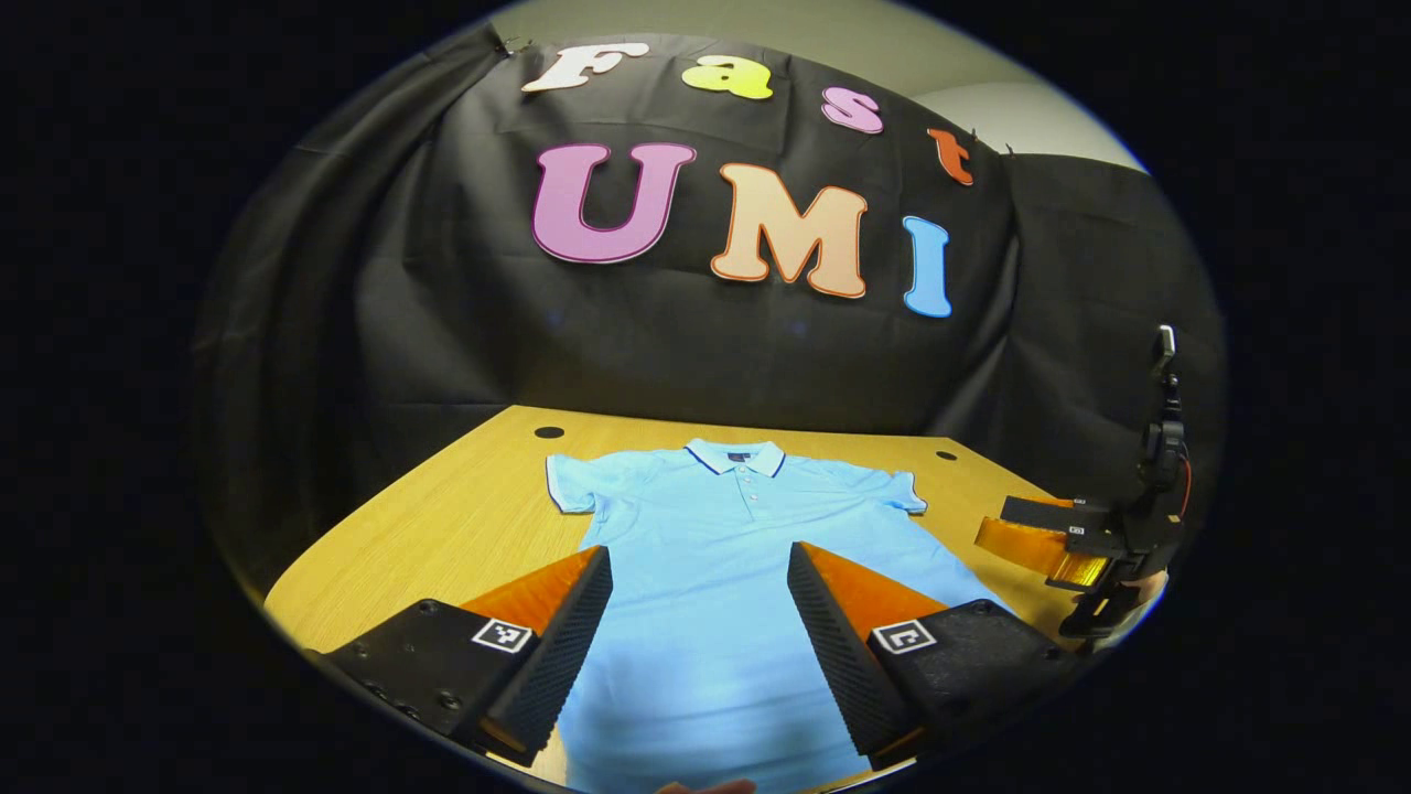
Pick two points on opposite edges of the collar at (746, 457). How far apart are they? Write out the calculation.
True size ≈ 13.4 cm
Edge pixels: (692, 455), (783, 460)
Apparent size = sqrt((783 - 692)^2 + (460 - 455)^2) = 91 px
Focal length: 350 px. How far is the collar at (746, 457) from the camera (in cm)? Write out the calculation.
Distance from the camera = focal length * true size / apparent size = 350 * 13.4 / 91 = 51.5 cm
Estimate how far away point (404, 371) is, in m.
0.515
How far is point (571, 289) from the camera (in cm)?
57.9
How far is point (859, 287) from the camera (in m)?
0.628
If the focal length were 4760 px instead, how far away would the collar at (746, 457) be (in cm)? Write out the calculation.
Distance from the camera = focal length * true size / apparent size = 4760 * 13.4 / 91 = 700.9 cm
